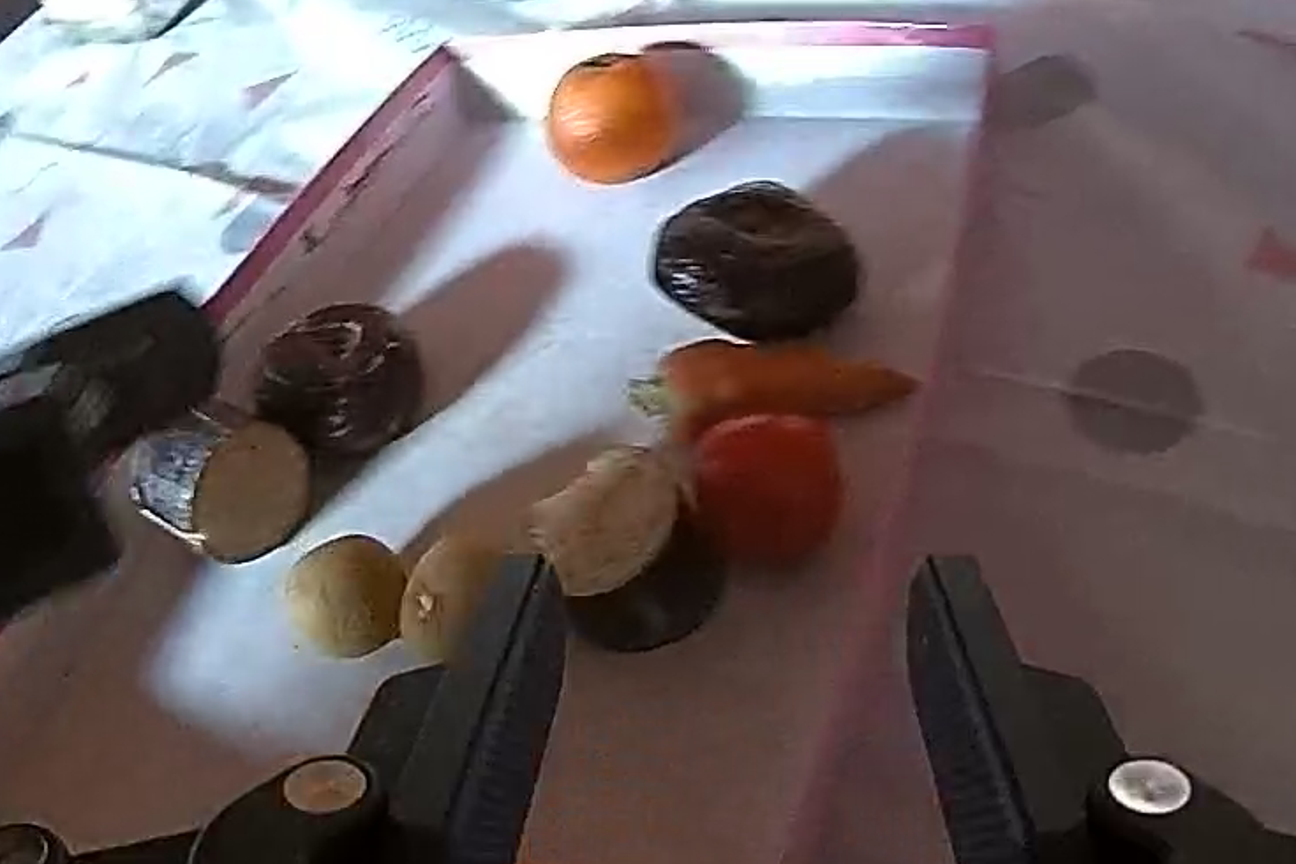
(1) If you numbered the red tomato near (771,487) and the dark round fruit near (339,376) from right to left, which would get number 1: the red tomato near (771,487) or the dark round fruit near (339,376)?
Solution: the red tomato
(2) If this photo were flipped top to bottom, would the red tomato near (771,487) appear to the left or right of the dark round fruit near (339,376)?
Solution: right
